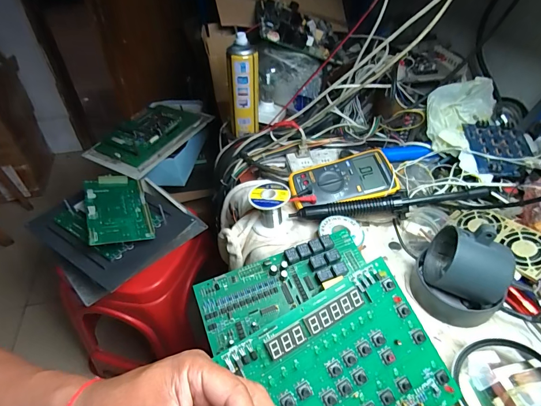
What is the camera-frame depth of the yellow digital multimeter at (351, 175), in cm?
58.5
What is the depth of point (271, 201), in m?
0.52
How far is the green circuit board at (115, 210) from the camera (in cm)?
72.7
